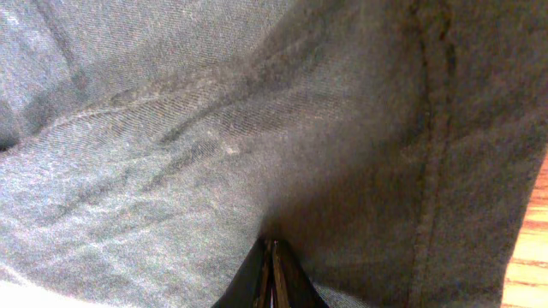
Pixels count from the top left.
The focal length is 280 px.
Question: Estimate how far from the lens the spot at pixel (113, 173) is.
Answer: About 10.0 centimetres.

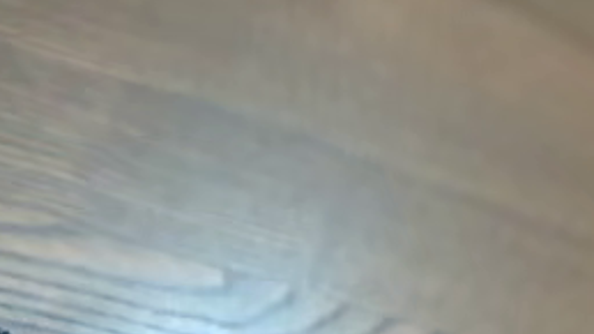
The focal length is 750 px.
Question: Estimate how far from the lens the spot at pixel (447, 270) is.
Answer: About 44.7 centimetres.

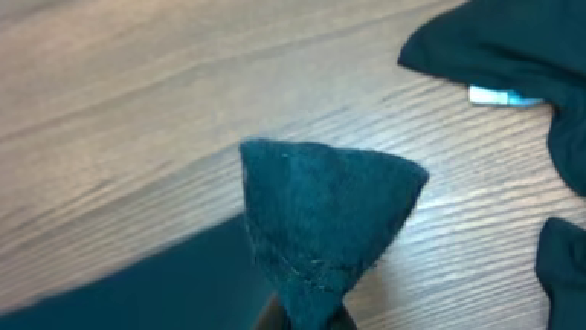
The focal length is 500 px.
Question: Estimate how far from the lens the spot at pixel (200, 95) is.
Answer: About 54.1 centimetres.

